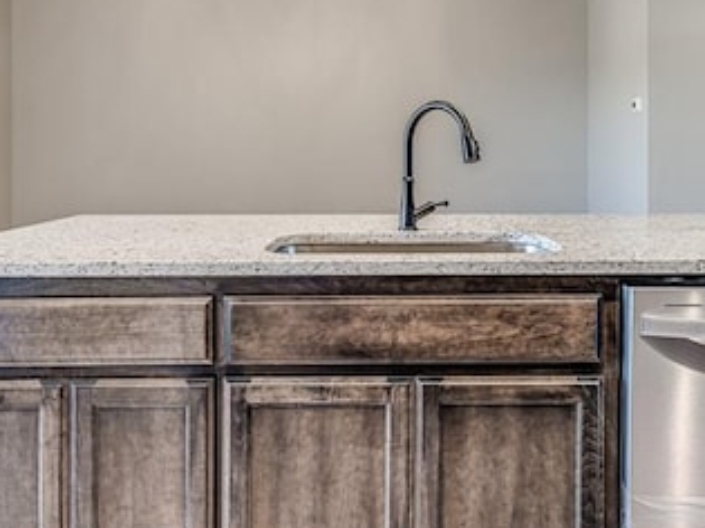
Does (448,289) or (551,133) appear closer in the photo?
(448,289)

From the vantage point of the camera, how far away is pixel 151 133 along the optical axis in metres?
7.69

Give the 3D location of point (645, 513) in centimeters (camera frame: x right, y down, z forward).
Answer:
(61, 52, 177)

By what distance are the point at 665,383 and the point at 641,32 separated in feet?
15.3

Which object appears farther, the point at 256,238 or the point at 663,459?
the point at 256,238

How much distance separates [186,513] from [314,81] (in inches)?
239

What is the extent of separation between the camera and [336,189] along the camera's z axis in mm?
7632

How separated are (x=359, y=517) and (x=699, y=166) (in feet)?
15.6

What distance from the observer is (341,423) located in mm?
1812

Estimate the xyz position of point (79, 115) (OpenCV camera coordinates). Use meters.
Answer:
(-2.42, -1.35, 7.70)

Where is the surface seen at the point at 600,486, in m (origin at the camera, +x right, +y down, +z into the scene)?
(0.52, 0.46, 1.78)

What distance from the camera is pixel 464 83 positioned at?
7442 mm

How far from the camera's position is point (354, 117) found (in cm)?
754

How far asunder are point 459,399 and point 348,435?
0.80 ft

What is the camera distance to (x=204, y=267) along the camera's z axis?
1.75 metres

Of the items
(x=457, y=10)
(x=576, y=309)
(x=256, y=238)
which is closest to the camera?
(x=576, y=309)

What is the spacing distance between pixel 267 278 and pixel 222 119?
240 inches

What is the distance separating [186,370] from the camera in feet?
5.92

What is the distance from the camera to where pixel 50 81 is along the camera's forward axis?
7.67m

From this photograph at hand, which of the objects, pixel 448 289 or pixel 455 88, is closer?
pixel 448 289

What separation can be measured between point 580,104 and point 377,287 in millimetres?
6195

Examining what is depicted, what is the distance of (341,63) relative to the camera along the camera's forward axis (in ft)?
24.5

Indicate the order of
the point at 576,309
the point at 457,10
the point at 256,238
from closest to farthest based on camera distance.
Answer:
the point at 576,309
the point at 256,238
the point at 457,10
